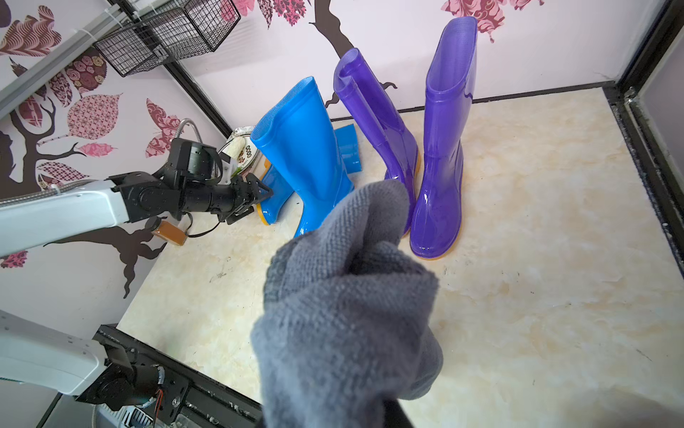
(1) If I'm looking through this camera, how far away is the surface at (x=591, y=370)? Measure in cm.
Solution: about 31.2 cm
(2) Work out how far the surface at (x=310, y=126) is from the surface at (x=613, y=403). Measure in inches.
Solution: about 21.3 in
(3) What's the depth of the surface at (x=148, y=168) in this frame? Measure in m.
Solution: about 0.787 m
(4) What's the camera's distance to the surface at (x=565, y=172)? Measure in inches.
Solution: about 17.8 in
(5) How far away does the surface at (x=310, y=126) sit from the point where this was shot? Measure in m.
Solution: about 0.426 m
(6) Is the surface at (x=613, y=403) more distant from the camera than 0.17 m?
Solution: yes
